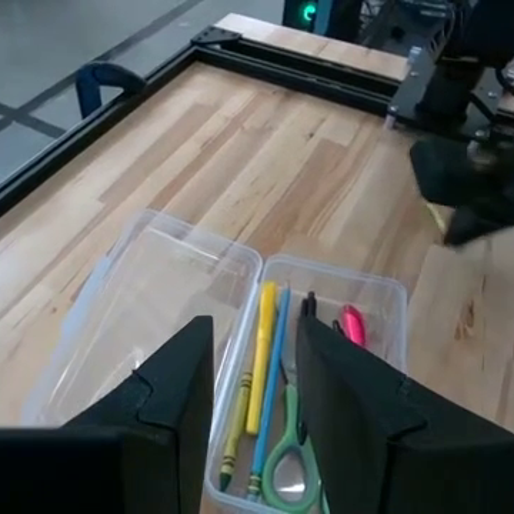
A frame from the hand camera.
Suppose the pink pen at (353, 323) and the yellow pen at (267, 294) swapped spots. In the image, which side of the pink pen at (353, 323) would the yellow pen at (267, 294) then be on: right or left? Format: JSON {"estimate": "right"}
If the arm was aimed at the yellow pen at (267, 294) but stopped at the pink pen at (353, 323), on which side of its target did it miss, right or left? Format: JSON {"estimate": "right"}
